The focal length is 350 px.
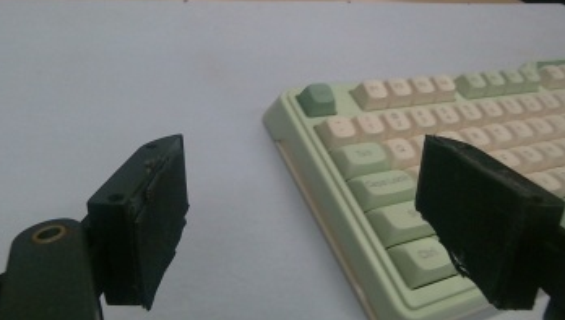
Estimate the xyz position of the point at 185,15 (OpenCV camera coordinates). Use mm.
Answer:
(-93, -139, 331)

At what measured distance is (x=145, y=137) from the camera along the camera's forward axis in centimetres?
20.6

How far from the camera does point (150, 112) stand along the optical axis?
22.2 centimetres

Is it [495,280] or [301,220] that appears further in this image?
[301,220]

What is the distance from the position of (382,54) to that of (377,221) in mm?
230

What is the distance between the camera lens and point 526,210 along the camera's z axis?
6.9 centimetres

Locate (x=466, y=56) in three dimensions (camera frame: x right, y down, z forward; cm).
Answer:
(19.2, -10.8, 37.2)

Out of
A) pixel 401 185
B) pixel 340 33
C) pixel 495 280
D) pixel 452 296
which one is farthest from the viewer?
pixel 340 33

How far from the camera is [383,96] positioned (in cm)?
21.5

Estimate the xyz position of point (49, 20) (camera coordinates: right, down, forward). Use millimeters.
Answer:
(-196, -117, 283)

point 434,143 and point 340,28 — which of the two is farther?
point 340,28

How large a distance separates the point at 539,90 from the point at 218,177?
10.08 inches

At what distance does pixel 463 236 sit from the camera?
85mm

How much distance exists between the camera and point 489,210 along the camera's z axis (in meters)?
0.08

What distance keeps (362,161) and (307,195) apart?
0.115 ft

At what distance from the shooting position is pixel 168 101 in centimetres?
23.3

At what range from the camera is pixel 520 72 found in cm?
27.1

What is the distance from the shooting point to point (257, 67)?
0.936ft

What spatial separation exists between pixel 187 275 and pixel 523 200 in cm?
12.7

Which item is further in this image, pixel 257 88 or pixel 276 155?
pixel 257 88

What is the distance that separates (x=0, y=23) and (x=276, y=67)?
223 millimetres

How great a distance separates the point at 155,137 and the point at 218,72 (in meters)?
0.09

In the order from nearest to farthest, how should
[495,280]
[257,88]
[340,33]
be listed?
1. [495,280]
2. [257,88]
3. [340,33]
